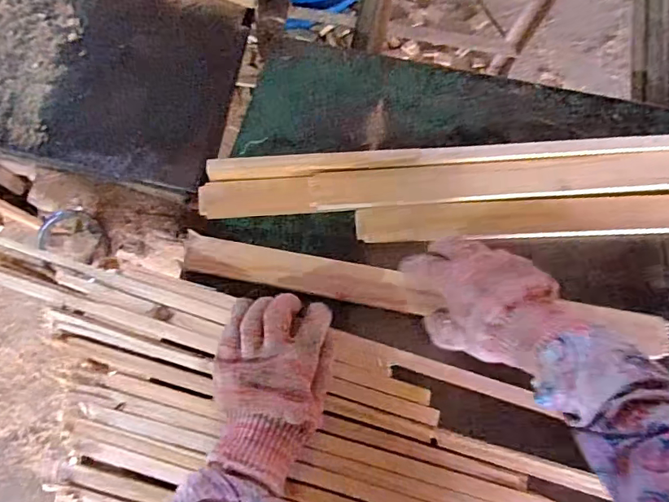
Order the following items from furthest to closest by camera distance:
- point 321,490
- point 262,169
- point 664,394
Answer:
point 262,169 → point 321,490 → point 664,394

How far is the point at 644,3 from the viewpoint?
2.376 feet

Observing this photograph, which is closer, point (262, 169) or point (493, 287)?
point (493, 287)

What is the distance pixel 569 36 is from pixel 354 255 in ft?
5.15

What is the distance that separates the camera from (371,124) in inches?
23.08

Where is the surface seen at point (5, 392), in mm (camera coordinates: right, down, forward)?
(-847, 363, 1147)

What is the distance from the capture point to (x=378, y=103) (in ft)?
1.94

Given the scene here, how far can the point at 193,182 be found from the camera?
557 millimetres

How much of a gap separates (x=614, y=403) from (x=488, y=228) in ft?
0.82

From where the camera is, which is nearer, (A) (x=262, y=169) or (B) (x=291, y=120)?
(A) (x=262, y=169)

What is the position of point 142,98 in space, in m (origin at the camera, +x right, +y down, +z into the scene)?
(-0.243, -0.192, 0.567)

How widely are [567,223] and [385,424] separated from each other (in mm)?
324

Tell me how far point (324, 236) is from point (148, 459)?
0.941ft

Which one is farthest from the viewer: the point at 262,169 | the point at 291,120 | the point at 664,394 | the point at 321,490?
the point at 291,120

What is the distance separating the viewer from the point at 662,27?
70.0 cm

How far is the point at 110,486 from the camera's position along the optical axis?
434mm

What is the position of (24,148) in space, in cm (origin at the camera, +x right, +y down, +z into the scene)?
(-38.4, -12.7, 54.4)

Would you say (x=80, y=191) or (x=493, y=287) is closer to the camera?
(x=493, y=287)

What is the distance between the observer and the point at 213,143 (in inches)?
22.40

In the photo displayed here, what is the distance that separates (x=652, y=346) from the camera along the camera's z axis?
506mm

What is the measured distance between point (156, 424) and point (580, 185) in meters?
0.52

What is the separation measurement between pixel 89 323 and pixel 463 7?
57.99 inches

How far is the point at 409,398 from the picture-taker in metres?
0.47
